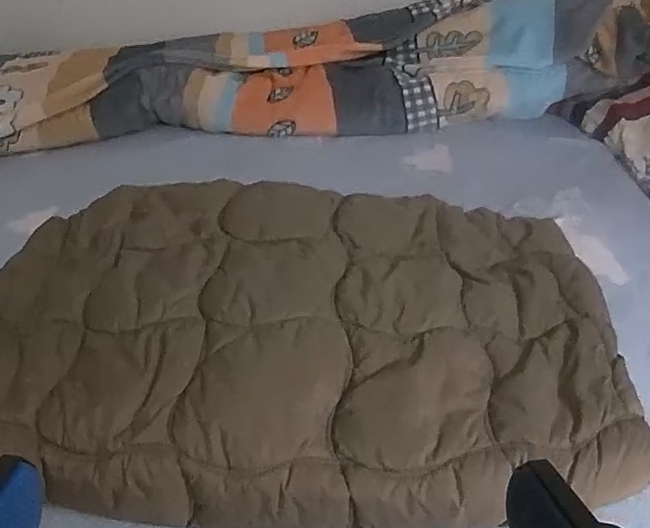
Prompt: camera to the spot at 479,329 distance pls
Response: 15.4 in

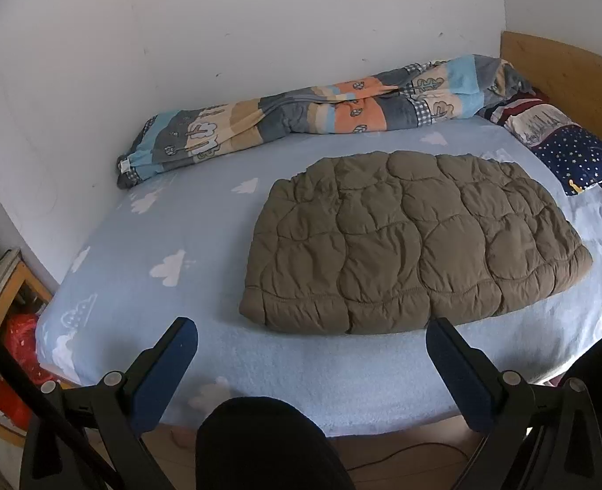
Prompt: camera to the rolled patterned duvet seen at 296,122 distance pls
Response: 34.8 in

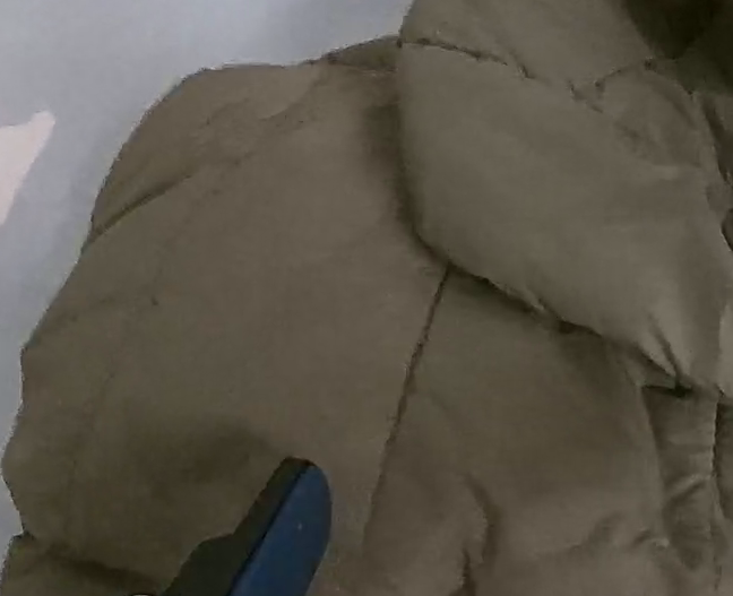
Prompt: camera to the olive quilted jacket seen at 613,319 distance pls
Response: 5.8 in

